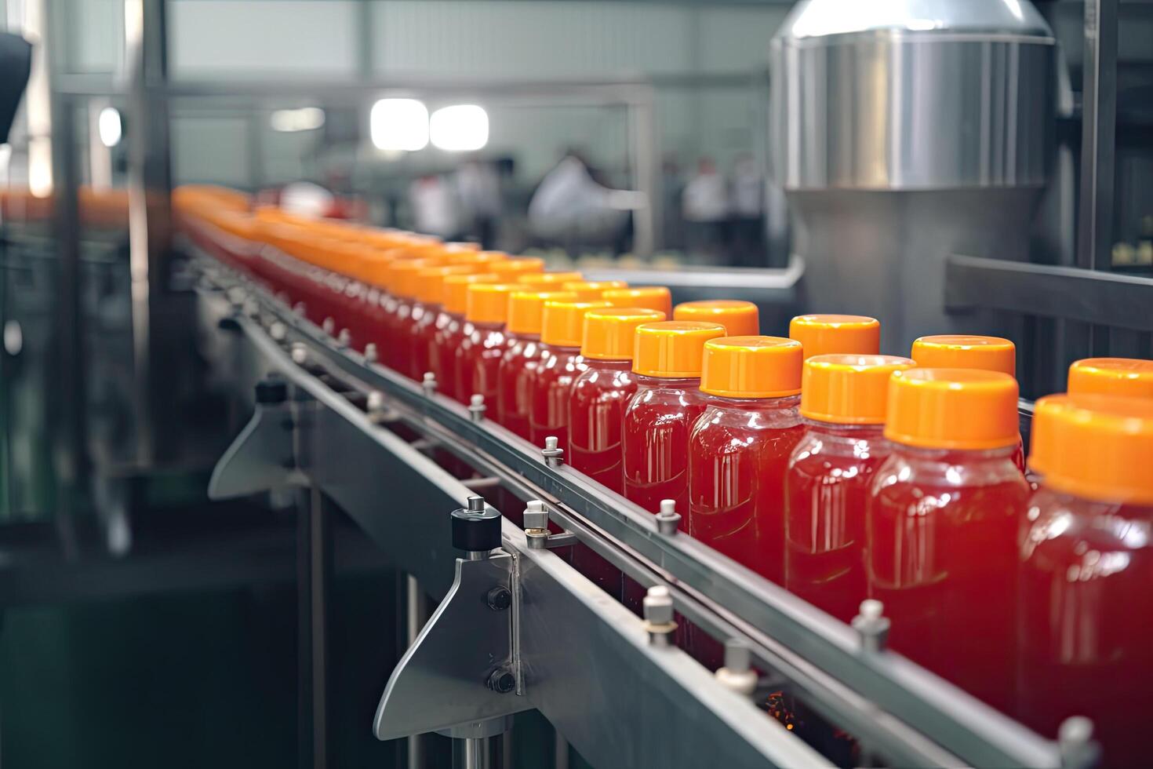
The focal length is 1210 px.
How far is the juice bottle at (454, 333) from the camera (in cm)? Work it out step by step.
Endpoints: (479, 273), (437, 390)
True size ~ 12.1 cm
Size in pixels = sqrt((479 - 437)**2 + (390 - 273)**2) = 124 px
Distance = focal length * true size / size in pixels = 1210 * 12.1 / 124 = 118.1 cm
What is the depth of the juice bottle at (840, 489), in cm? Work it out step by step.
Endpoints: (864, 355), (812, 605)
True size ~ 12.4 cm
Size in pixels = sqrt((864 - 812)**2 + (605 - 355)**2) = 255 px
Distance = focal length * true size / size in pixels = 1210 * 12.4 / 255 = 58.8 cm
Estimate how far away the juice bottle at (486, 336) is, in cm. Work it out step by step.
Endpoints: (489, 283), (467, 404)
True size ~ 11.0 cm
Size in pixels = sqrt((489 - 467)**2 + (404 - 283)**2) = 123 px
Distance = focal length * true size / size in pixels = 1210 * 11.0 / 123 = 108.2 cm
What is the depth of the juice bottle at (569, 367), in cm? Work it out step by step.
Endpoints: (580, 301), (534, 444)
True size ~ 11.2 cm
Size in pixels = sqrt((580 - 534)**2 + (444 - 301)**2) = 150 px
Distance = focal length * true size / size in pixels = 1210 * 11.2 / 150 = 90.3 cm
